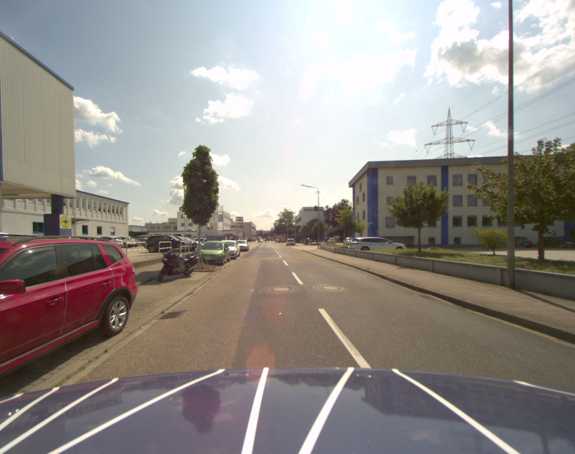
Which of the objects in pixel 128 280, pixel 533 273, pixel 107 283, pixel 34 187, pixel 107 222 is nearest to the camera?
pixel 107 283

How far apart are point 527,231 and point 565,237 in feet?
18.5

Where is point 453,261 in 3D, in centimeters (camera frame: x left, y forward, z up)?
(-595, 965, -130)

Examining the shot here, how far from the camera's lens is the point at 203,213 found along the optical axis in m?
11.9

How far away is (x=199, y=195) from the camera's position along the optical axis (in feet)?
40.3

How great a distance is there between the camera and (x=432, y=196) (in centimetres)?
1446

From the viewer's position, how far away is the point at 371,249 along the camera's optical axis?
56.0 ft

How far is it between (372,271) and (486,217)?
4619cm

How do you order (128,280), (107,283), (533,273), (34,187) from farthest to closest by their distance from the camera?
(34,187) > (533,273) > (128,280) > (107,283)

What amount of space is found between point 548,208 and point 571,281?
429 cm

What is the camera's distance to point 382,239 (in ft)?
73.6

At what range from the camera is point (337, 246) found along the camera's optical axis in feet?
81.9

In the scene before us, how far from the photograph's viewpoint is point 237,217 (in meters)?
62.3

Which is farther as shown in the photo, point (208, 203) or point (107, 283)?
point (208, 203)

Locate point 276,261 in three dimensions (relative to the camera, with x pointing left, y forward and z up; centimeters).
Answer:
(71, 1420, -200)

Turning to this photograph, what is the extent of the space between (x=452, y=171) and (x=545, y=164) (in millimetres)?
34482

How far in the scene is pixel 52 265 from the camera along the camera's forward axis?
288cm

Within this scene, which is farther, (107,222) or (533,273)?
(107,222)

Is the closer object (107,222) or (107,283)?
(107,283)

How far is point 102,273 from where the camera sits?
3.81 metres

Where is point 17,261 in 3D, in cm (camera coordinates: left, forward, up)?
(304, 254, -39)

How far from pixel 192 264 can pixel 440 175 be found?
1583 inches

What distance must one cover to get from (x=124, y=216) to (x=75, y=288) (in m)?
45.8
